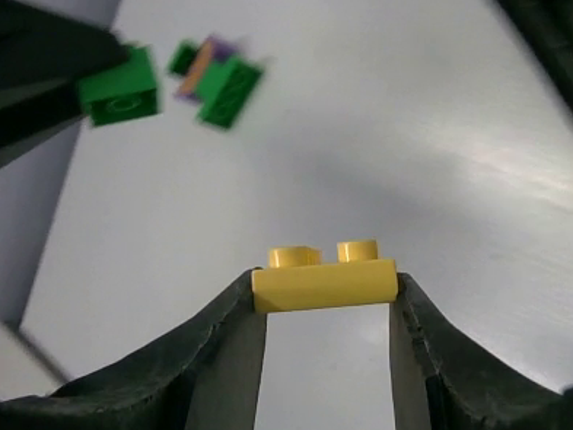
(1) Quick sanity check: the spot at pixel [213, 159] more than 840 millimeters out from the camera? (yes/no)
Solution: no
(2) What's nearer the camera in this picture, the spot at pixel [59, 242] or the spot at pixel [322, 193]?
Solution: the spot at pixel [322, 193]
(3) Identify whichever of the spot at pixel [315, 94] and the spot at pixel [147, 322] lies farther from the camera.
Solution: the spot at pixel [147, 322]
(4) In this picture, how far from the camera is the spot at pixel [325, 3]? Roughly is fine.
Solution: approximately 457 millimeters
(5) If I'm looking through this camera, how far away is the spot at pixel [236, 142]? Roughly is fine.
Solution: approximately 500 millimeters
